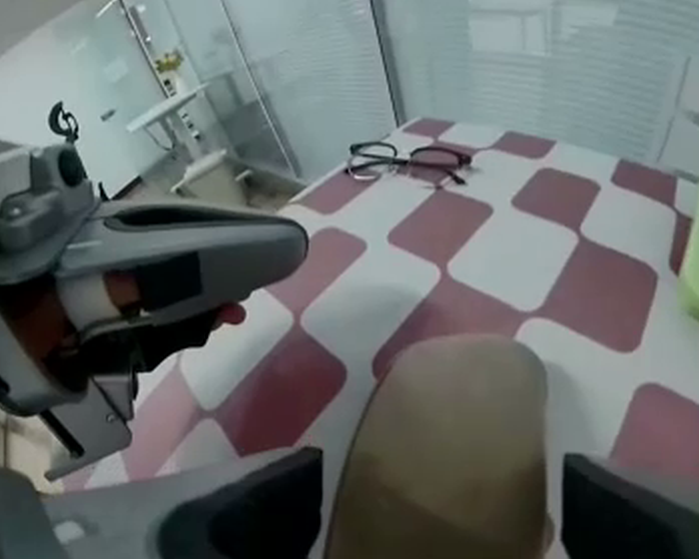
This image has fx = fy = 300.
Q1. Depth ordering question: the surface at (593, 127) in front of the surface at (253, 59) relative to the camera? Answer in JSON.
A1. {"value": true}

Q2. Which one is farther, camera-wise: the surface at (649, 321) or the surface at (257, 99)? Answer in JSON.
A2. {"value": "surface at (257, 99)"}

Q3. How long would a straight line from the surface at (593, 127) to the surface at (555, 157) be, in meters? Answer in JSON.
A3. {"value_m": 0.505}

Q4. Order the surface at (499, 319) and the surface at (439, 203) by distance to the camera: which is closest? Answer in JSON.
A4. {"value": "surface at (499, 319)"}

